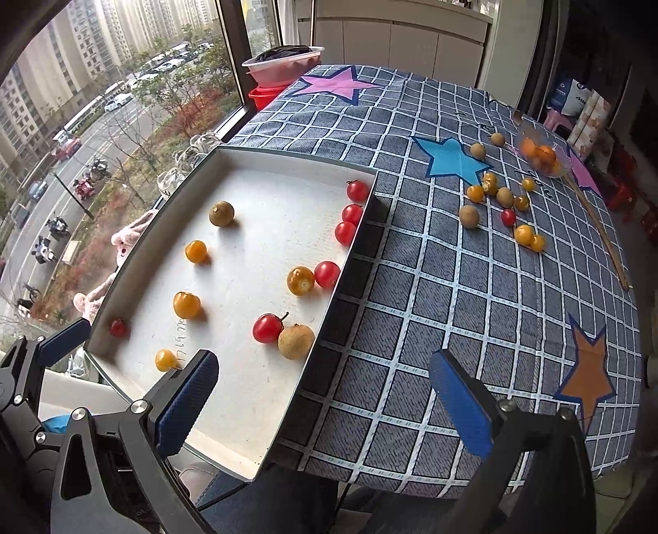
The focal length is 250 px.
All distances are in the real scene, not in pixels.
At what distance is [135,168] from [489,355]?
56.16 inches

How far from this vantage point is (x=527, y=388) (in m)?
0.16

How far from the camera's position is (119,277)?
0.646ft

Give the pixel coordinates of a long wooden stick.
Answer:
[601, 230]

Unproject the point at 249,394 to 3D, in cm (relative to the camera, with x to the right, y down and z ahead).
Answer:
(-5.7, 8.8, 17.7)

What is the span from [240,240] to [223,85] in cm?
141.3

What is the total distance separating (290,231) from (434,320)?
157 millimetres

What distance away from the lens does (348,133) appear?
0.32 meters

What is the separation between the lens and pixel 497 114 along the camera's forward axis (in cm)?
38.3

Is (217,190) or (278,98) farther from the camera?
(278,98)

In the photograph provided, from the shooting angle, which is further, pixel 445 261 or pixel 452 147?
pixel 452 147

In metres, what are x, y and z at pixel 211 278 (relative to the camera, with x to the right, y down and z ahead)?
(-0.105, -0.002, 0.223)

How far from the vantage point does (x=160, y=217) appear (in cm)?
23.1

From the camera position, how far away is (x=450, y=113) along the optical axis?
366 mm

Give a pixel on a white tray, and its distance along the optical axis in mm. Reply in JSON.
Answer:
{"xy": [255, 230], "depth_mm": 246}

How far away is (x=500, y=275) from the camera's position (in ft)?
0.70

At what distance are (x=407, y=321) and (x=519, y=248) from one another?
0.17 meters

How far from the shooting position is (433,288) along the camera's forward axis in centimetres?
21.3

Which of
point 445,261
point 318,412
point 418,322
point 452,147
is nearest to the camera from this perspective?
point 318,412
